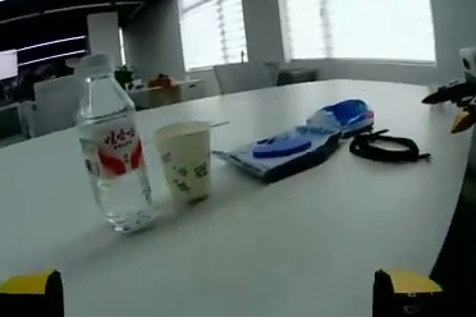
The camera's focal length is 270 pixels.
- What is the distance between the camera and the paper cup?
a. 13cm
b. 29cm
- b
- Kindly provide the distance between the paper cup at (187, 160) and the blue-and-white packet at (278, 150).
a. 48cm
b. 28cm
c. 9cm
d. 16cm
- d
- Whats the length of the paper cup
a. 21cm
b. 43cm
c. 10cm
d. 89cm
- c
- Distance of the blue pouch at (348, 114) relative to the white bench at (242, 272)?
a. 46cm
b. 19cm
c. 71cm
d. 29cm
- a
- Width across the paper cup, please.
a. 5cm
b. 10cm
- a
